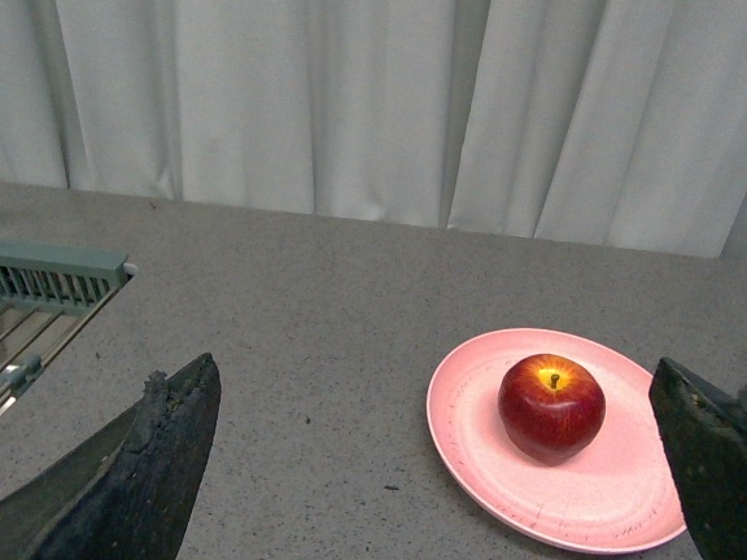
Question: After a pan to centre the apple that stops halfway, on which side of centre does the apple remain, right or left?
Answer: Right

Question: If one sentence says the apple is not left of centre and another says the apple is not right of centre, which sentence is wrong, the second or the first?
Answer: The second

